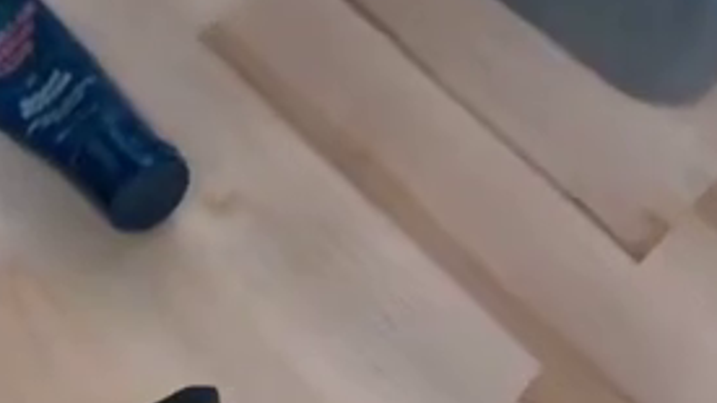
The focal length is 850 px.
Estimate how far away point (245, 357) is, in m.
0.25
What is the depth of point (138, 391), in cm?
25.1
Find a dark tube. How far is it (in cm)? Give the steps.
Pixel: (50, 97)
Opposite edges: (24, 149), (103, 70)
Size in the image = √((103 - 24)² + (149 - 70)²) = 112 px
Real size ≈ 3.4 cm
Depth = focal length · real size / size in the image = 850 · 3.4 / 112 = 25.8 cm
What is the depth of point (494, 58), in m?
0.28
